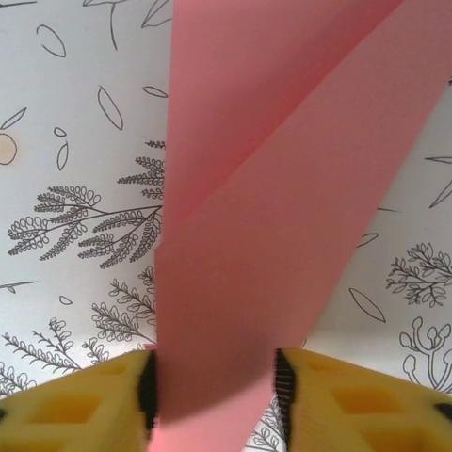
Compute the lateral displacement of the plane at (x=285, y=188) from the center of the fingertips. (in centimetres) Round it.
Right 2 centimeters

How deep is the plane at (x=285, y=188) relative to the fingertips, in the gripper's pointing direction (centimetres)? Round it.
2 centimeters

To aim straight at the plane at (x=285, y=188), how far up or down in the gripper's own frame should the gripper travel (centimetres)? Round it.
Up 4 centimeters

